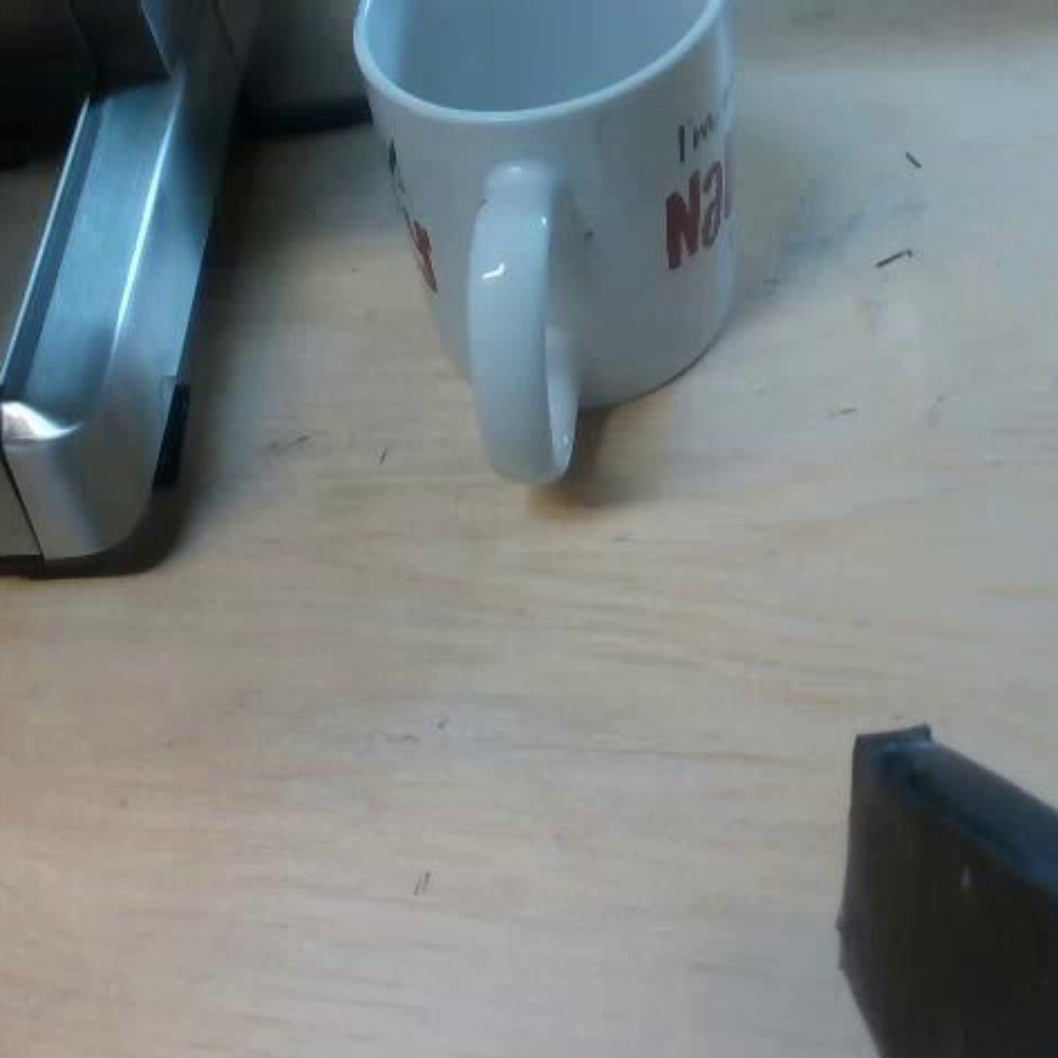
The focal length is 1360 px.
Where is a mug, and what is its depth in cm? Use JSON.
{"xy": [558, 133], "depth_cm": 27.6}
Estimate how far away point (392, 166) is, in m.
0.315
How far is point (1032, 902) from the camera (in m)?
0.083
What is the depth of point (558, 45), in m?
0.342
